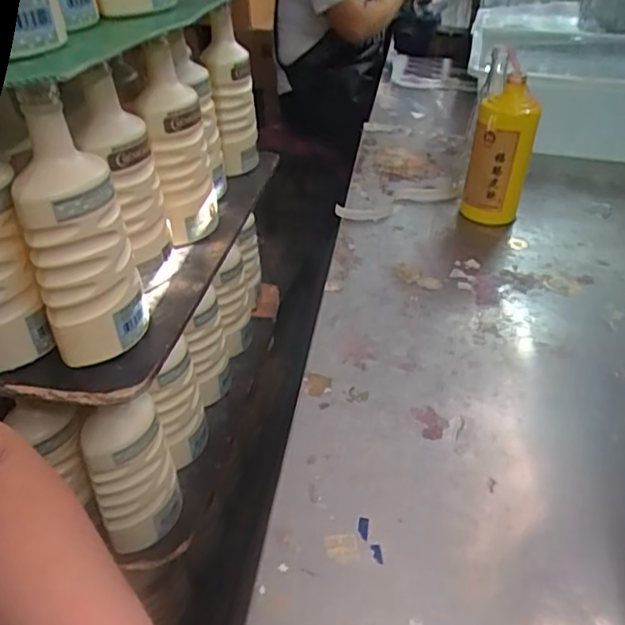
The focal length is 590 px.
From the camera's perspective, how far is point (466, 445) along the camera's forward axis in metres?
0.51

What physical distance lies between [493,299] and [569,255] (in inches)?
6.42

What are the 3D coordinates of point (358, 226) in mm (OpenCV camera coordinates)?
(64, -118, 805)

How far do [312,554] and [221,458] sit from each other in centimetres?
40.5

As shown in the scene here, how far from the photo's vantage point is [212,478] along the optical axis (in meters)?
0.79

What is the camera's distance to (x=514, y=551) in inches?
16.97

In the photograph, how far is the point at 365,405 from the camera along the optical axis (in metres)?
0.54

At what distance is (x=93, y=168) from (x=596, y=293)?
0.58 meters

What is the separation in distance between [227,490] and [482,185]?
633mm

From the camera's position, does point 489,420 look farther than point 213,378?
No

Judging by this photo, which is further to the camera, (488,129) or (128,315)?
(488,129)

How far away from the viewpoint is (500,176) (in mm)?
758

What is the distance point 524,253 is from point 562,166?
0.26 m

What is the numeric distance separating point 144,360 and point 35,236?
15.8 centimetres

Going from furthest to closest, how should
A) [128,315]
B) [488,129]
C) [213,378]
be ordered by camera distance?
[213,378], [488,129], [128,315]

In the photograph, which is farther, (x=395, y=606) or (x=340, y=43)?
(x=340, y=43)

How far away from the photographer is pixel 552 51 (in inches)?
39.41

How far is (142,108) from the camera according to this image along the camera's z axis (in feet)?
1.93

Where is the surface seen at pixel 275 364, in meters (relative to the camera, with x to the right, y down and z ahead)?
(-0.071, 0.099, 1.123)

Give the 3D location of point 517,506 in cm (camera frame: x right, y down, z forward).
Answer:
(16.2, 15.3, 46.1)

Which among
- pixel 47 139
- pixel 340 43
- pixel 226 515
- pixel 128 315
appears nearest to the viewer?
pixel 47 139

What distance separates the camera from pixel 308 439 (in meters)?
0.50

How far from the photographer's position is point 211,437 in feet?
2.66
